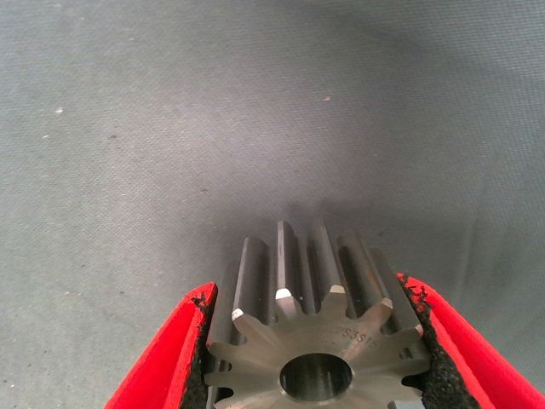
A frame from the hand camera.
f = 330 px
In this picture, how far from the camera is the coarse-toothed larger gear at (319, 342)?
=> 6.6 cm.
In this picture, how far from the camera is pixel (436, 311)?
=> 7.1 cm.
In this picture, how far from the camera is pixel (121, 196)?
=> 9.7 cm.
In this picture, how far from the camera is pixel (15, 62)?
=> 7.8 cm.
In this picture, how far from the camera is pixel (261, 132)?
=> 9.2 cm.
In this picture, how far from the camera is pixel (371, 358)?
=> 6.8 cm.
